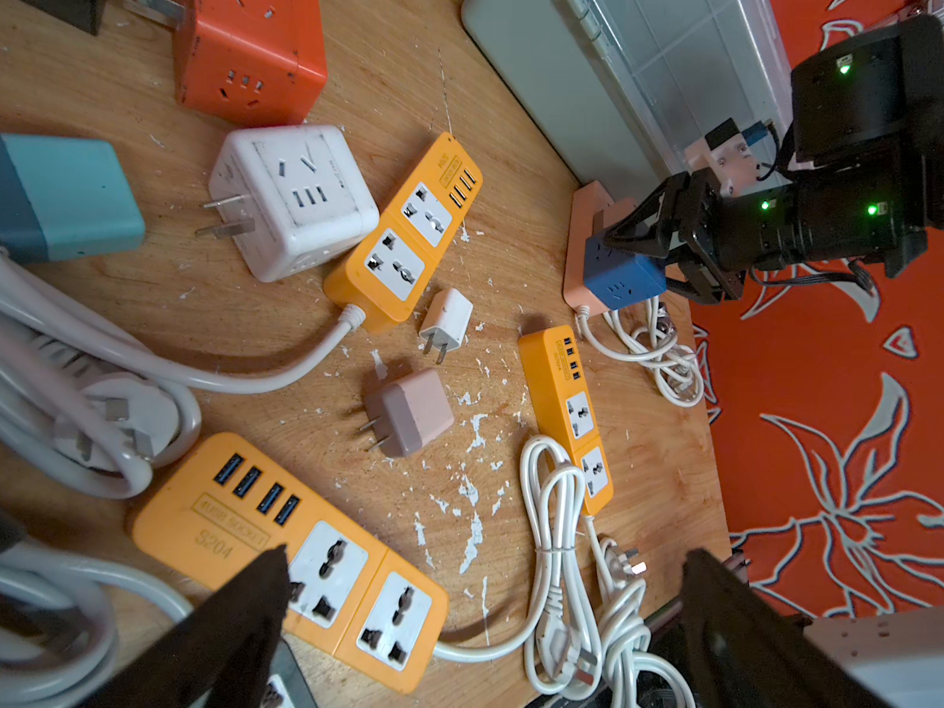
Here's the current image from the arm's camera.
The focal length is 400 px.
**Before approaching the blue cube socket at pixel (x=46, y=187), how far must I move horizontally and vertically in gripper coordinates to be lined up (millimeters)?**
167 mm to the left, then 69 mm up

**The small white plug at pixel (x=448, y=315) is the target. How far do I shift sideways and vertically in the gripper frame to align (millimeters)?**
23 mm to the left, then 23 mm down

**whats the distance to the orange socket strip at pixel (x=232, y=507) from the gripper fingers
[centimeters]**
13.1 cm

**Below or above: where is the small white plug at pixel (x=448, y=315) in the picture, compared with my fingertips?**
above

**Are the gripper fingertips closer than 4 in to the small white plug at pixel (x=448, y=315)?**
nope

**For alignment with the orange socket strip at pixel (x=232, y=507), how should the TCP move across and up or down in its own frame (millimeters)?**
106 mm to the left, then 47 mm down

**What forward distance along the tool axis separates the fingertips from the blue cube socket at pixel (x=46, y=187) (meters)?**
0.099 m

